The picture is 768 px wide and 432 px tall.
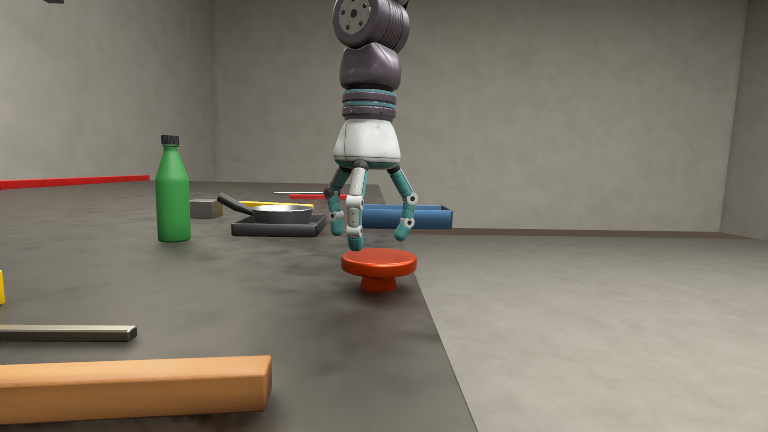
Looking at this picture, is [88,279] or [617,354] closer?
[88,279]

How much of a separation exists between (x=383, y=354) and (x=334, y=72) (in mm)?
7123

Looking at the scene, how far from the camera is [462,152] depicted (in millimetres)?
7125

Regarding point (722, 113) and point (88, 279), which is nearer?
point (88, 279)

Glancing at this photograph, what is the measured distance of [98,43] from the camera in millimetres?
3966

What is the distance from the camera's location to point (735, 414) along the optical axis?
1.815 meters

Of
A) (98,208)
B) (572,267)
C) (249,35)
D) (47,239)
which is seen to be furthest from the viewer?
(249,35)

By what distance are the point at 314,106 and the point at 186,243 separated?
21.640ft

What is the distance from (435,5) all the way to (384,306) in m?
7.437

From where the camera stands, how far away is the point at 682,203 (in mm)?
7375

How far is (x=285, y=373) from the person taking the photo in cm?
27.3

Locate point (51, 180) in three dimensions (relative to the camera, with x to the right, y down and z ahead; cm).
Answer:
(-179.1, -19.1, 213.9)

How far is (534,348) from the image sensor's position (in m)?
2.444

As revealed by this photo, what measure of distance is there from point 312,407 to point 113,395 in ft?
0.355

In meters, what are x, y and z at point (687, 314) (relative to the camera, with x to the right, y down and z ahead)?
(2.356, 0.765, 3.082)

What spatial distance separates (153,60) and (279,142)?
7.790ft

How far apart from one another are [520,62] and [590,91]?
4.496 ft

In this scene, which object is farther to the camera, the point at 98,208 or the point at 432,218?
the point at 98,208

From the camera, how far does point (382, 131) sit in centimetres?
41.9

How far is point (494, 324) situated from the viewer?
280.8 cm

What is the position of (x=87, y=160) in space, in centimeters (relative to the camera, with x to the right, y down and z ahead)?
(-286.6, -53.6, 383.7)

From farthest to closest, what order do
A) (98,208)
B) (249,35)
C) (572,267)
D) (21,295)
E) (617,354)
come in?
(249,35), (572,267), (617,354), (98,208), (21,295)

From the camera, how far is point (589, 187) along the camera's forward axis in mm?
7280
